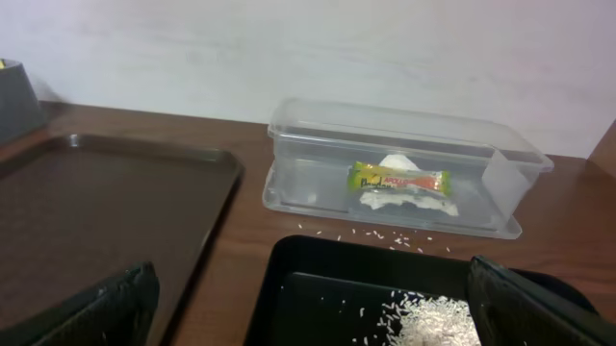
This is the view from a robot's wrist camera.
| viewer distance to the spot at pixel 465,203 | 17 inches |
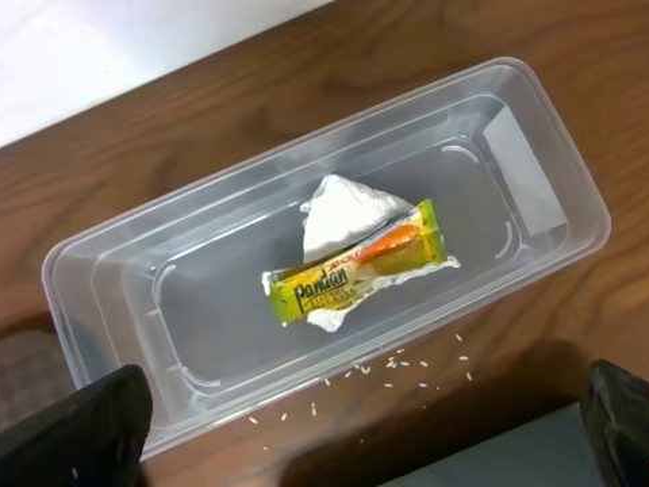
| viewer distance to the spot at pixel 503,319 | 13 inches |
